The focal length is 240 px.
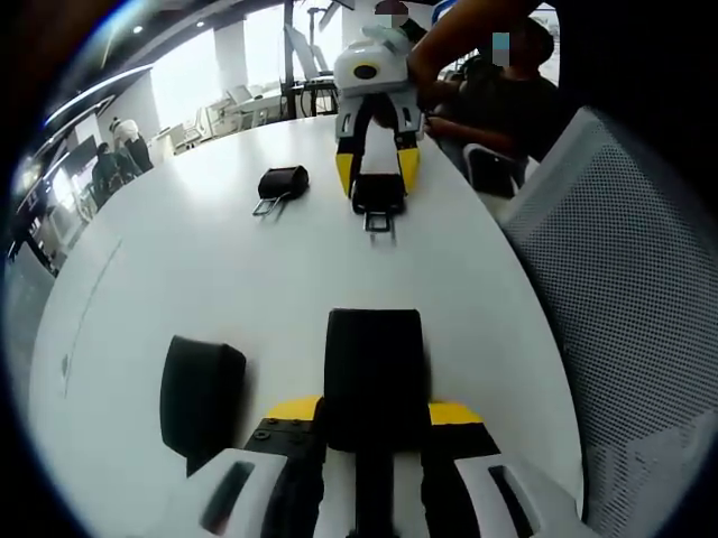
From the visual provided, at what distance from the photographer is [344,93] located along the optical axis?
0.664ft

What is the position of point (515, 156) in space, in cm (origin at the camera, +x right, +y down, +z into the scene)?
(55.5, -49.9, 67.8)

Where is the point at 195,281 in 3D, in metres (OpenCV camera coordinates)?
(-0.153, -0.005, 0.169)

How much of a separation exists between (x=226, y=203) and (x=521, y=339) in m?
0.333

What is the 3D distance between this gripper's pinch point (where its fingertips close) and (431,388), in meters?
0.034

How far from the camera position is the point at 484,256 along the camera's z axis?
18.8 centimetres

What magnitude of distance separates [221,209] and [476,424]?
0.309m

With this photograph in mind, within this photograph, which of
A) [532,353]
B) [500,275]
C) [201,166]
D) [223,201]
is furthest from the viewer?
[201,166]

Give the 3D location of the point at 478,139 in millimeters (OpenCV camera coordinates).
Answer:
(401, -545, 685)

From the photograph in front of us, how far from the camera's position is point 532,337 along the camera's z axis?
5.58 inches

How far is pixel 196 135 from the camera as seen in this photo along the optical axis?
8.757 ft

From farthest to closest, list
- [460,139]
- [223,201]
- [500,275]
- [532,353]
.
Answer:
[460,139]
[223,201]
[500,275]
[532,353]

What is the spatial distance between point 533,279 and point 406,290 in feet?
0.429

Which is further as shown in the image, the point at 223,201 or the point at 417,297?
the point at 223,201

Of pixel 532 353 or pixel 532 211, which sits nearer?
pixel 532 353

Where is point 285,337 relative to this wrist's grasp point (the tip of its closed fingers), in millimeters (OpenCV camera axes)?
(-57, -26, 27)

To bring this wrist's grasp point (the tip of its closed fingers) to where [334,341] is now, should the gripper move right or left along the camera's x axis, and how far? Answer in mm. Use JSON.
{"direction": "left", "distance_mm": 20}

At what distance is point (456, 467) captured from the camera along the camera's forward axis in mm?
52

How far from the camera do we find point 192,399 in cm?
8.8

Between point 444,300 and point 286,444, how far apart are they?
13.4cm

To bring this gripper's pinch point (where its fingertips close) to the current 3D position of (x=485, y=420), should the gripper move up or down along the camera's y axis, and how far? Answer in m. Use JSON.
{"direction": "down", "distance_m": 0.020}

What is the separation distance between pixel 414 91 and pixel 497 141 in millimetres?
699

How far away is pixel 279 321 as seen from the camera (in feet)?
0.492

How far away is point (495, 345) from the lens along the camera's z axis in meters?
0.140

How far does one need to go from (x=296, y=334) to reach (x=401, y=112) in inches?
9.44

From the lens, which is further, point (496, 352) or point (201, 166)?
point (201, 166)

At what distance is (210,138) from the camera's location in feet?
9.406
